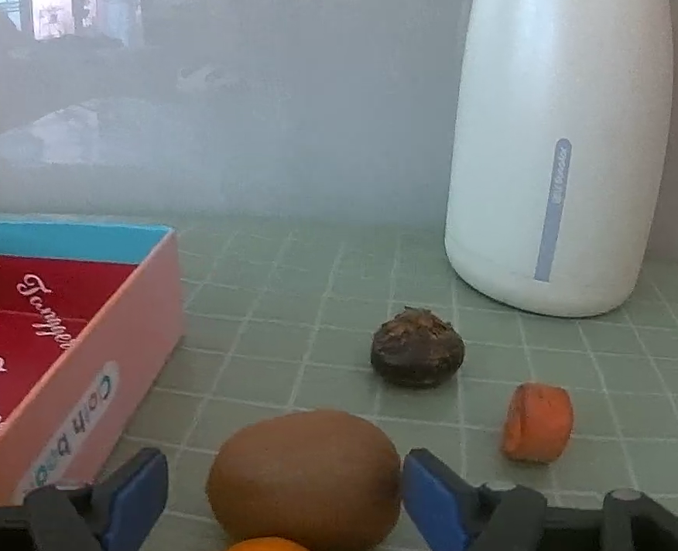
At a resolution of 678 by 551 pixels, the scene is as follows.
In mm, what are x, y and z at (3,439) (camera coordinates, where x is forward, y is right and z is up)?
(134, -91, -43)

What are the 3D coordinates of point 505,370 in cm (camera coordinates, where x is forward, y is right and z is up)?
(27.2, 8.2, -4.5)

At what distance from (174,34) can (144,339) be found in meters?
0.282

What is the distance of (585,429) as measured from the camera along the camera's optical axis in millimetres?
233

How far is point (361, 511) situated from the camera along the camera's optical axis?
5.96 inches

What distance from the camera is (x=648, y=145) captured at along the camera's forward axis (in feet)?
0.919

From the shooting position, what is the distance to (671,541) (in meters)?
0.071

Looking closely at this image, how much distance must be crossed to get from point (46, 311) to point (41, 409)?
0.159m

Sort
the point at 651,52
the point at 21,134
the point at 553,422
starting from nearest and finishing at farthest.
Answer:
the point at 553,422 < the point at 651,52 < the point at 21,134

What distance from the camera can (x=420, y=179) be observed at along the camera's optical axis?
43.1cm

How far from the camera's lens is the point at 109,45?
0.420m

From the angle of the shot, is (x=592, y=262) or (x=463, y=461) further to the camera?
(x=592, y=262)

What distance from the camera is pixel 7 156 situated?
472 millimetres

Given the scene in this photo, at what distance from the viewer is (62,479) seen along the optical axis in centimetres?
16.7

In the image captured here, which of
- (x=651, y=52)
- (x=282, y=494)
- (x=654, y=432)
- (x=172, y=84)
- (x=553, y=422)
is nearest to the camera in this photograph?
(x=282, y=494)

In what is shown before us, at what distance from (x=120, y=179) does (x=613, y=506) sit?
0.465 m

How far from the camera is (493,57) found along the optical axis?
289mm

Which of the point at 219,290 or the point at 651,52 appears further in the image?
the point at 219,290

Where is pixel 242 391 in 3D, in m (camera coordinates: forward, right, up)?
(0.252, -0.043, -0.051)

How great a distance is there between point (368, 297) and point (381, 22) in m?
0.203

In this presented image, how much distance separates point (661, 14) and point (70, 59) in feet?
1.433

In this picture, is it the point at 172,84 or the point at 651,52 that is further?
the point at 172,84

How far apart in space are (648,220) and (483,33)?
143 millimetres
